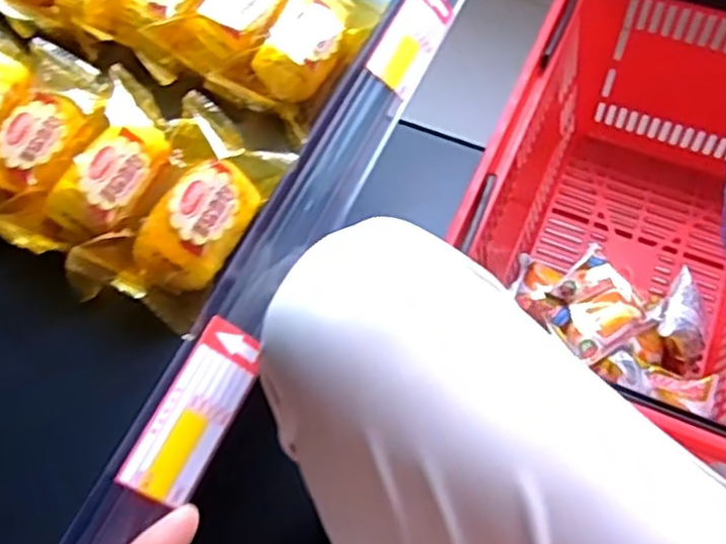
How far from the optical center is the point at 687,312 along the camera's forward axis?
70.8cm

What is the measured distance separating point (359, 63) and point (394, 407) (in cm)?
24.5

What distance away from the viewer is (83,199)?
0.404 meters

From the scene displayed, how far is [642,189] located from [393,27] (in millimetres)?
505

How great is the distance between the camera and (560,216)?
868mm

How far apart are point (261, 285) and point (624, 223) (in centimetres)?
56.3

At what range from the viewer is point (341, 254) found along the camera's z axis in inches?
14.38

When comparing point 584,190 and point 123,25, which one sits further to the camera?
point 584,190

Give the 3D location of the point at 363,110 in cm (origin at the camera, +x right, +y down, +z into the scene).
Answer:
(0.0, -10.8, 47.2)

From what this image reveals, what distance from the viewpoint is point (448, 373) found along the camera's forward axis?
1.083ft

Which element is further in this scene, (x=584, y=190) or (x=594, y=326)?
(x=584, y=190)

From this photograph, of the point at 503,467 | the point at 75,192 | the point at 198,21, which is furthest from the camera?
the point at 198,21

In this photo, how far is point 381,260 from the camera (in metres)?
0.361

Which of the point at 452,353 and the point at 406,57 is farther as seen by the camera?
the point at 406,57

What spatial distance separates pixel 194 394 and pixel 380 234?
5.17 inches

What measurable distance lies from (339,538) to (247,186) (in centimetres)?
19.6

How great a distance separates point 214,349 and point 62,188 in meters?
0.121

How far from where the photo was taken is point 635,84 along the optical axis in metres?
0.819

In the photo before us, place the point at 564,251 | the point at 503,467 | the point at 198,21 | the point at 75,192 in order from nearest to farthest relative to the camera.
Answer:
the point at 503,467
the point at 75,192
the point at 198,21
the point at 564,251

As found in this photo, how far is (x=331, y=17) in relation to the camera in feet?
1.444

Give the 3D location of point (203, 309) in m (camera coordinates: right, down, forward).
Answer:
(-0.087, 0.020, 0.406)

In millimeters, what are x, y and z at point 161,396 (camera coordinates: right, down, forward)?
(-105, 64, 390)

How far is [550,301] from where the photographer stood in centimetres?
77.1
